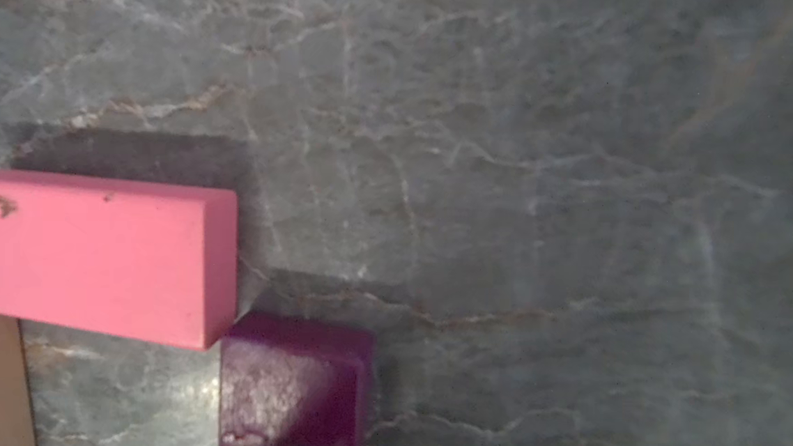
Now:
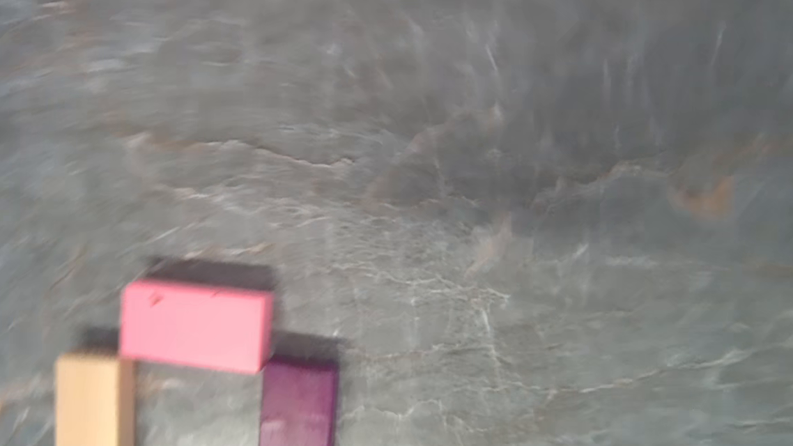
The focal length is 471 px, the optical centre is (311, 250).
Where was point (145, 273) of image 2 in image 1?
[10, 160]
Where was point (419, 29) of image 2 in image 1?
out of view
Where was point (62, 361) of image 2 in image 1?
out of view
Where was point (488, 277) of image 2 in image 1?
[725, 147]
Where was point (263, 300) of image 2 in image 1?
[204, 209]
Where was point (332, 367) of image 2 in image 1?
[354, 339]
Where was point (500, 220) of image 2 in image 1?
[785, 1]
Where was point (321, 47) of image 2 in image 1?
out of view
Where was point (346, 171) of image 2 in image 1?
out of view
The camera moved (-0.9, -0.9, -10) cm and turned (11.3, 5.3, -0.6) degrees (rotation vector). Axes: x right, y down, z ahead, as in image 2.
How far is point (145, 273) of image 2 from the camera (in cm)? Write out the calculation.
Same point in image 1: (10, 160)
Lens distortion: small
With the camera's turn undone = (10, 160) rotated by (-11.3, -5.3, 0.6) degrees = (-48, 248)
Shift in x = -48 - 145 = -193 px
Pixels from centre = -48 - 311 = -359 px
Depth = (focal length × move right - pixels from centre × move ahead) / shift = (471 × (-0.9) - (-359) × (-10)) / (-193) = (-423.9 - 3590) / (-193) = -4013.9 / (-193) = 20.8 cm
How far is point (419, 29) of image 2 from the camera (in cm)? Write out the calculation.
Same point in image 1: out of view, so can't triangulate
Estimated depth ≈ 18.7 cm
